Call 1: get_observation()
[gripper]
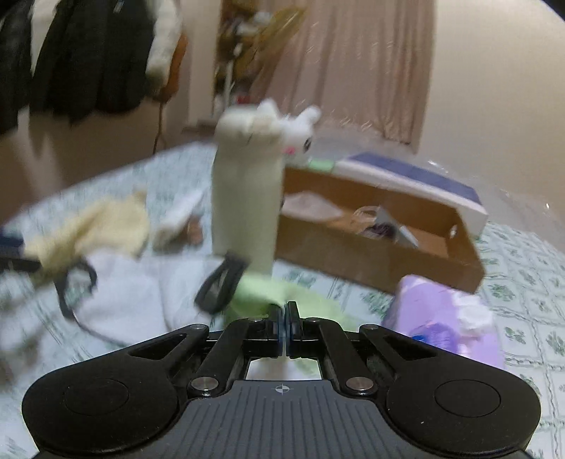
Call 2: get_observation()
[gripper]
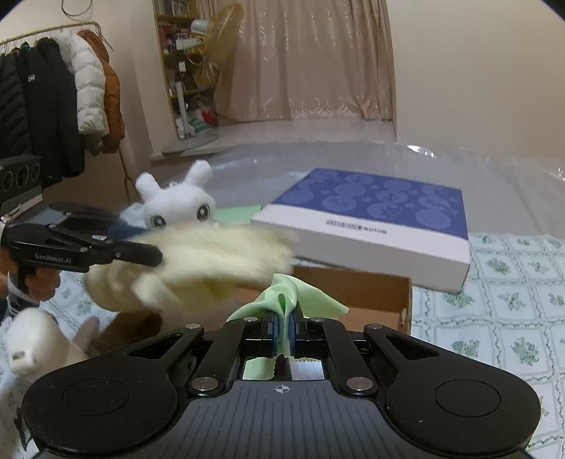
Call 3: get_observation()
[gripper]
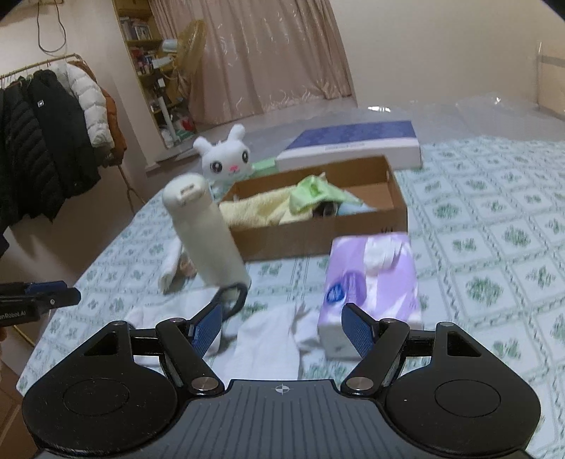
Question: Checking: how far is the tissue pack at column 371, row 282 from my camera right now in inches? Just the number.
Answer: 9.2

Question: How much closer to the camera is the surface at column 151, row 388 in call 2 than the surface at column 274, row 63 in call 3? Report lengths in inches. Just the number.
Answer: 66.5

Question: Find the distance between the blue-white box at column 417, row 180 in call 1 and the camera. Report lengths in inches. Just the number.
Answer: 21.1

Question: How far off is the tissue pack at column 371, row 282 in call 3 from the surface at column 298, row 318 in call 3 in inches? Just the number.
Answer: 4.6

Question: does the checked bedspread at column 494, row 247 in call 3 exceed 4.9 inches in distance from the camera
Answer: Yes

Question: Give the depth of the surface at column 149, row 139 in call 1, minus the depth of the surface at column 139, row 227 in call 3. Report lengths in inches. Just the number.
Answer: 29.4

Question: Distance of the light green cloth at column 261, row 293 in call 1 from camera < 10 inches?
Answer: Yes

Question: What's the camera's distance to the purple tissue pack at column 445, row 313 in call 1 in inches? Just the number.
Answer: 6.4

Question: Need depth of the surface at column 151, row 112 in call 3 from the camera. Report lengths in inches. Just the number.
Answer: 65.2

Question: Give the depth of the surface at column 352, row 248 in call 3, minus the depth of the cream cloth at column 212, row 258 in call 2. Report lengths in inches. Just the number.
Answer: 2.9

